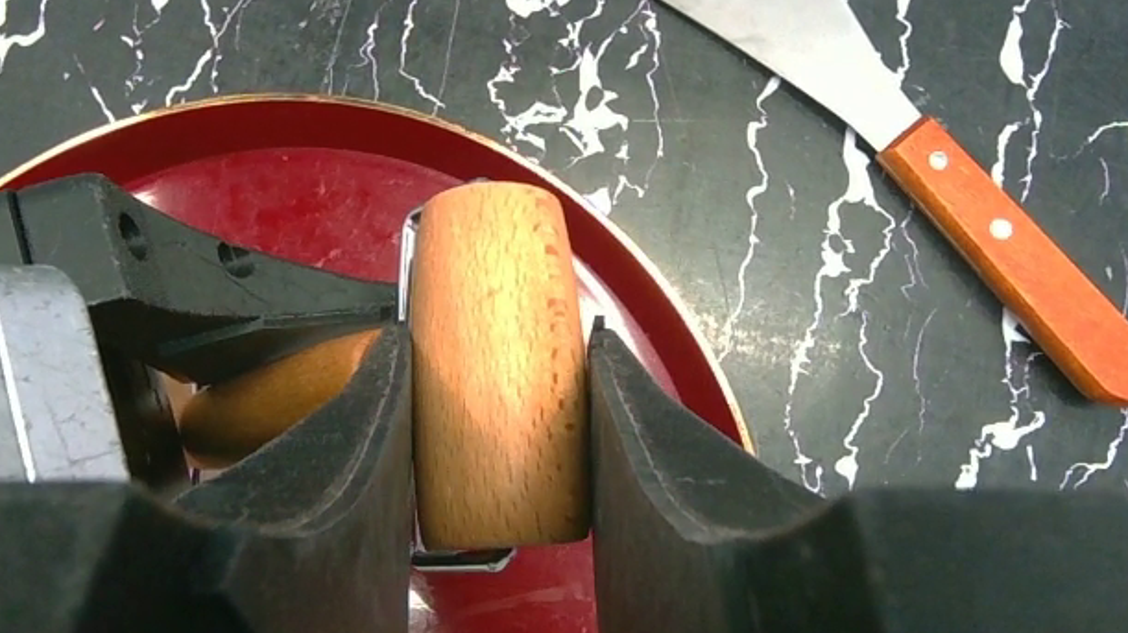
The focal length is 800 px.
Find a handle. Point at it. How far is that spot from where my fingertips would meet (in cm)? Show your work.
Where the fingertips would meet: pixel (479, 339), depth ≈ 14.9 cm
Handle: pixel (1082, 333), depth ≈ 26.1 cm
Forward = object depth - fingertip depth = 26.1 - 14.9 = 11.2 cm
Right of the fingertips ≈ 19.3 cm
Down from the fingertips ≈ 1.2 cm
Straight-line distance = sqrt(forward^2 + right^2 + down^2) = sqrt(11.2^2 + 19.3^2 + 1.2^2) = 22.3 cm
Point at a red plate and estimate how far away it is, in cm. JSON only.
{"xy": [294, 172], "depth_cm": 27.6}
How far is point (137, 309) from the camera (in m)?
0.125
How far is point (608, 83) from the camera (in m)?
0.291
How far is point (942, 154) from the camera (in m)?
0.274
